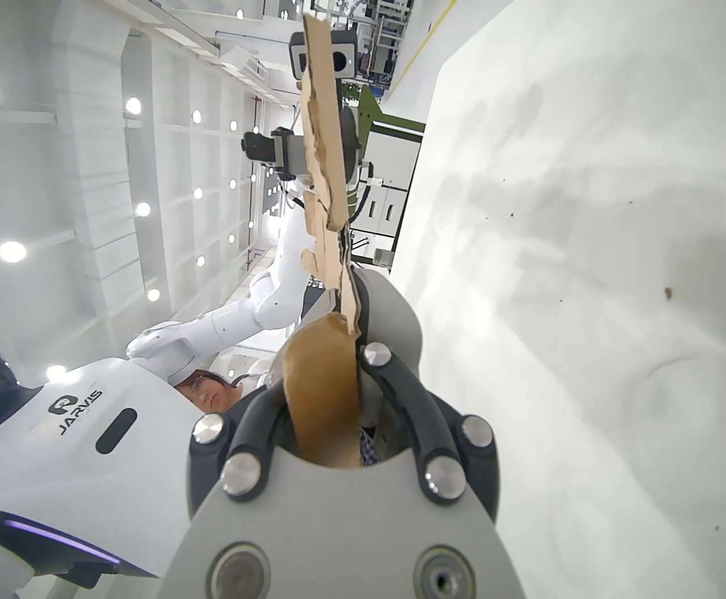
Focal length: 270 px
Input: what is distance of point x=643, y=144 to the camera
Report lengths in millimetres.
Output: 154 mm or so.
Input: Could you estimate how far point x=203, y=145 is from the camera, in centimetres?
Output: Depth: 397.4 cm.
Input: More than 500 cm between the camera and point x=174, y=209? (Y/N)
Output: N
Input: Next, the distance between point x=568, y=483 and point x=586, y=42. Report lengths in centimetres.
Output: 33.0 cm or so.
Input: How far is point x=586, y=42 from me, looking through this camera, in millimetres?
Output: About 200 mm from the camera.
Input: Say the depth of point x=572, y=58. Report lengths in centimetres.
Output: Looks like 21.3 cm.
